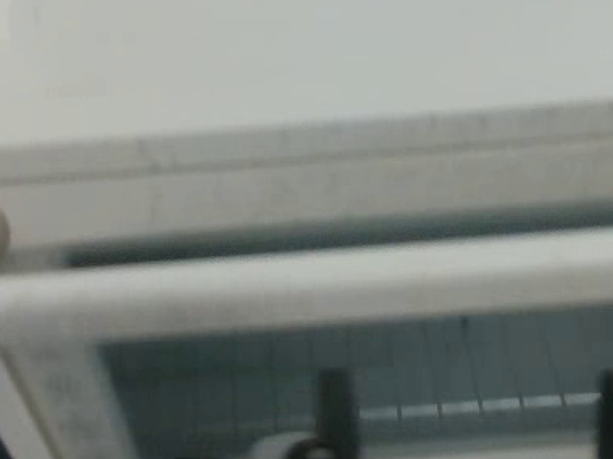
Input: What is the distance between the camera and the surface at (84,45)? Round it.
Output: 36 cm.
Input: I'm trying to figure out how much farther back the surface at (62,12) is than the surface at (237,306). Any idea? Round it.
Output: 6 cm.
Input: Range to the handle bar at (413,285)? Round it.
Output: 31 cm.
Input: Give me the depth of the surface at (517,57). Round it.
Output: 34 cm.
